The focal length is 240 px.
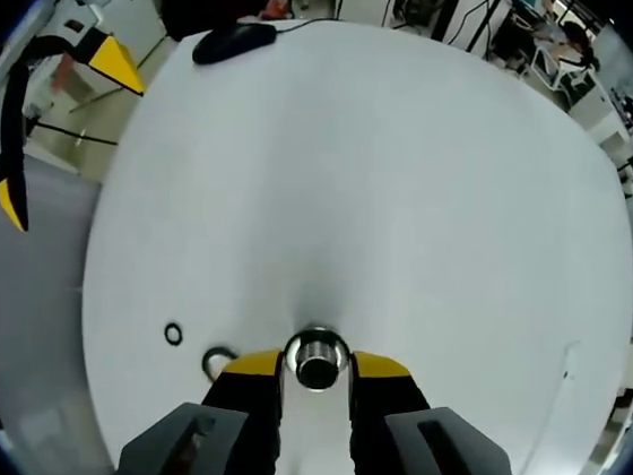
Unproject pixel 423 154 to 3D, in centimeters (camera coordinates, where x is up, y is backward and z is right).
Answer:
(7.3, -18.7, 9.3)

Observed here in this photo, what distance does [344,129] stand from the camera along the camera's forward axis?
0.191 metres

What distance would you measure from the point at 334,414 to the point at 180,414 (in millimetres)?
132

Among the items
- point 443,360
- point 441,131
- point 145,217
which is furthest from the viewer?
point 441,131

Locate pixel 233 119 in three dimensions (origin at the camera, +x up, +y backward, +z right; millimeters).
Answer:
(111, -194, -76)

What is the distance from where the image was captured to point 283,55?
0.710ft

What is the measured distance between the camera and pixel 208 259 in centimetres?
16.6

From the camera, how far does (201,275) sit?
16.3 centimetres

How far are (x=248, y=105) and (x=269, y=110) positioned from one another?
24 millimetres

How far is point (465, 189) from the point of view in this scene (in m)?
0.180

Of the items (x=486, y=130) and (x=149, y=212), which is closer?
(x=149, y=212)

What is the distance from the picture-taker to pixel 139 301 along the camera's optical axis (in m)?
0.157

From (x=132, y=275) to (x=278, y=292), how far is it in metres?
0.133

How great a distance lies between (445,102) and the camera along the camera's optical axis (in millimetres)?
203

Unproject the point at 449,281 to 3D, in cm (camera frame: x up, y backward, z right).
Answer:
(-3.2, -16.3, 10.2)

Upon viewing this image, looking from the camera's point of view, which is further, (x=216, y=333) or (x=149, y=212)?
(x=149, y=212)

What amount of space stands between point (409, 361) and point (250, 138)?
0.717ft

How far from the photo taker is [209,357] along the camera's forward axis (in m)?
0.148

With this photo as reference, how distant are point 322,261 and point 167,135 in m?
0.198

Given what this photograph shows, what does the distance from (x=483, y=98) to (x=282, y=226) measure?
0.293m

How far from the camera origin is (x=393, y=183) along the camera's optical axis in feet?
0.589

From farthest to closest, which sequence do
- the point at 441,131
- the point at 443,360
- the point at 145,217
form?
the point at 441,131, the point at 145,217, the point at 443,360

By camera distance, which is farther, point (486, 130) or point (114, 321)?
point (486, 130)
